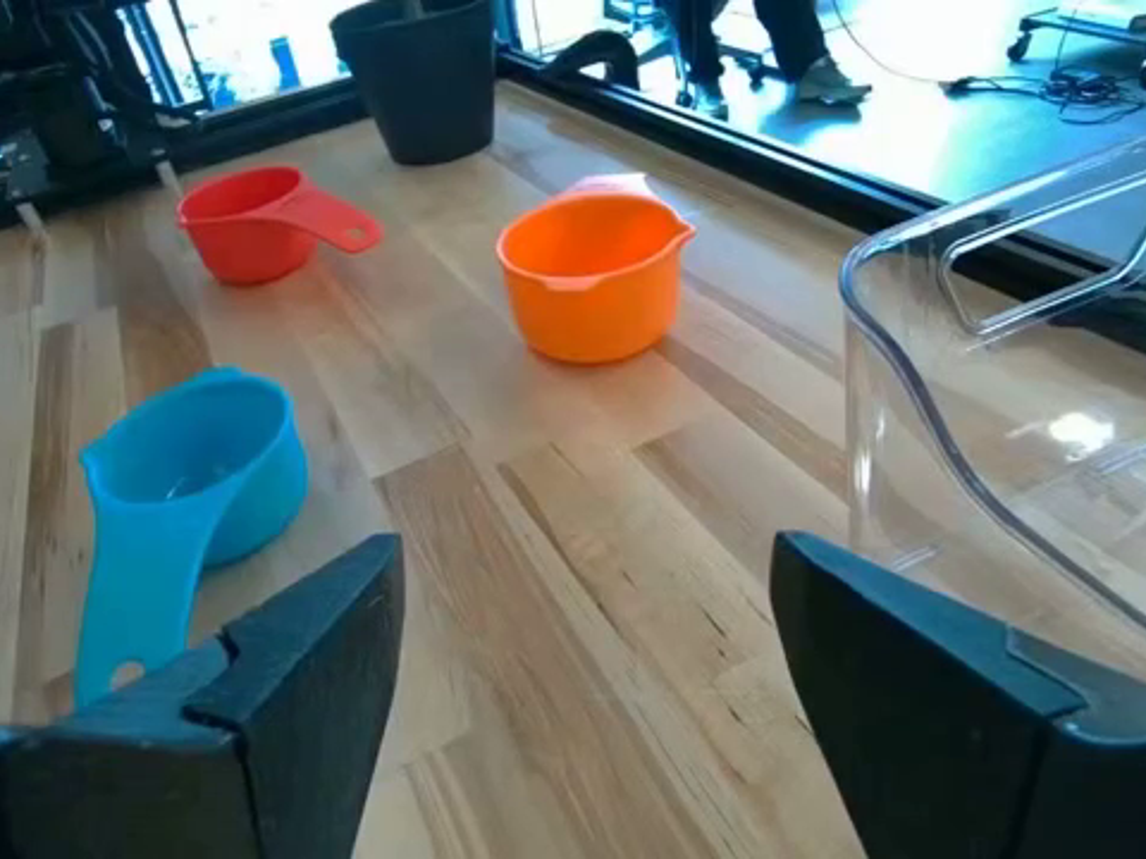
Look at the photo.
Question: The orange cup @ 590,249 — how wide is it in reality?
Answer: About 7.4 cm across.

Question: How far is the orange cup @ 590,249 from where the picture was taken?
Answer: About 36.6 cm.

